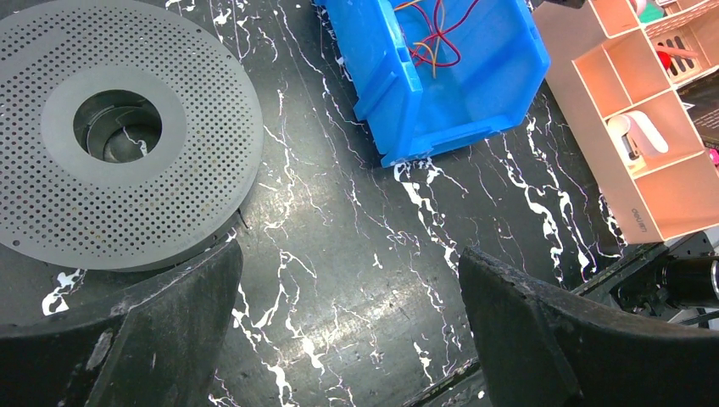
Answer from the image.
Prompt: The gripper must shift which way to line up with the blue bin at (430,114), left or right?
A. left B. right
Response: B

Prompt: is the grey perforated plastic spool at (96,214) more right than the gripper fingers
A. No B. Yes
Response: A

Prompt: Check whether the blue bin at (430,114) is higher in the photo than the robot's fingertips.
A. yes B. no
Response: A

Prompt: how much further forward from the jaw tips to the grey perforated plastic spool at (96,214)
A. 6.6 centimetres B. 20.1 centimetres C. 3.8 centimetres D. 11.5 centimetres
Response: A

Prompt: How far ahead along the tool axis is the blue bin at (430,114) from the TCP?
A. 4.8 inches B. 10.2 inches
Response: B

